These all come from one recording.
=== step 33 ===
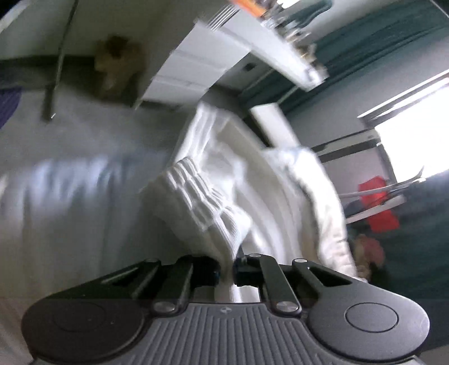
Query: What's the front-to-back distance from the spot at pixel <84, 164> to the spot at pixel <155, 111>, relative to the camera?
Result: 0.962 m
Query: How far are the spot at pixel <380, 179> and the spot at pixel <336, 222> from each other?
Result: 0.872 m
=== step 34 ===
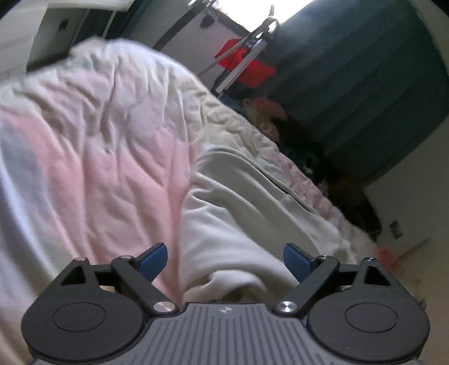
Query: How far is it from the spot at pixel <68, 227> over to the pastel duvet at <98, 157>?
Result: 0.111 m
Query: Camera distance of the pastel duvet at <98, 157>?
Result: 0.233 m
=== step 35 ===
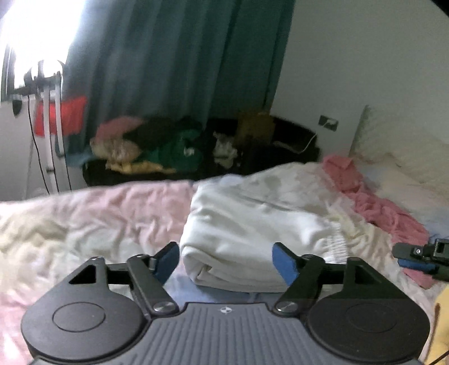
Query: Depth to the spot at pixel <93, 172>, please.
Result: 0.998 m
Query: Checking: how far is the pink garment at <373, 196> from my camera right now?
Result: 0.873 m
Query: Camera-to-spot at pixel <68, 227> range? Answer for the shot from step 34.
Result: 0.158 m
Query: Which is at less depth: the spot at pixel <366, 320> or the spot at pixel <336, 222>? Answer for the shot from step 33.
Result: the spot at pixel <366, 320>
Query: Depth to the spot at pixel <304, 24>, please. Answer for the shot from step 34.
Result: 1.077 m
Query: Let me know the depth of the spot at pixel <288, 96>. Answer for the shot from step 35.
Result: 1.618 m
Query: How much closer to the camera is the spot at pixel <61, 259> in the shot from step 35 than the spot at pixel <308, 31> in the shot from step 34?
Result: 0.802 m
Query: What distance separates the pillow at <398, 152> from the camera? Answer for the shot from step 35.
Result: 1.061 m
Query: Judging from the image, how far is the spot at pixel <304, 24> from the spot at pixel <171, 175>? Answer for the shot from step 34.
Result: 1.565 m
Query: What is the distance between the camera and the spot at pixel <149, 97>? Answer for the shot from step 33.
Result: 1.040 m
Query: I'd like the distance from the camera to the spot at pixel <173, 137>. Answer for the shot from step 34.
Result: 0.360 m
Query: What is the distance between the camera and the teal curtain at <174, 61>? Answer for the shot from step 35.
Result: 1.200 m
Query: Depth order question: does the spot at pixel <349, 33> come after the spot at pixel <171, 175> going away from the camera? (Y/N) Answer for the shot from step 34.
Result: Y
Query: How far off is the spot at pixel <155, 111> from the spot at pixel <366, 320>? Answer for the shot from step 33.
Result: 1.340 m
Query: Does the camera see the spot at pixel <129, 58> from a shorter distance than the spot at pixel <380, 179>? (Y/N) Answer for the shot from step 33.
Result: Y
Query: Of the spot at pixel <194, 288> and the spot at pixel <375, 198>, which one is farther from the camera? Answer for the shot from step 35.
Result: the spot at pixel <375, 198>
